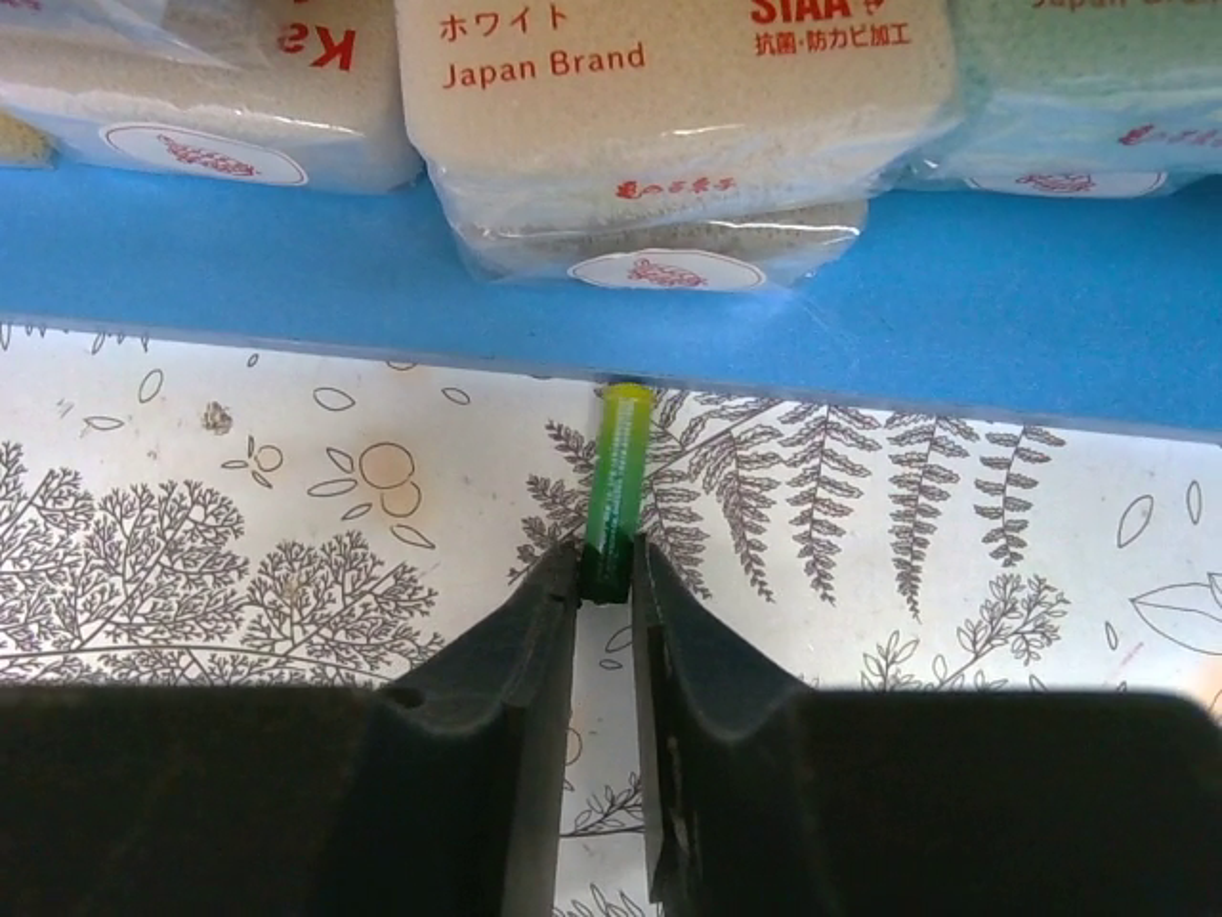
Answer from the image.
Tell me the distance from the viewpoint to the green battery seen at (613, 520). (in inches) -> 5.9 in
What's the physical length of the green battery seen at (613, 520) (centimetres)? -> 4.4 cm
